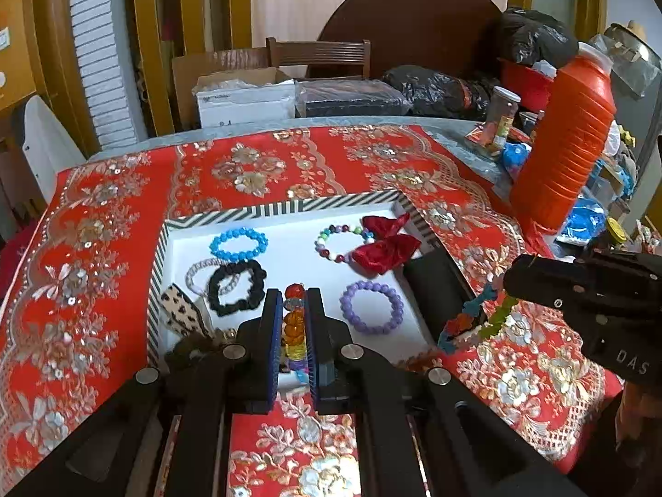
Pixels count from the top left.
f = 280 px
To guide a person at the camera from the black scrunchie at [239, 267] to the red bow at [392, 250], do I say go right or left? right
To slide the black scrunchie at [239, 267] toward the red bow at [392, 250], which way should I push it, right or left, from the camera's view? right
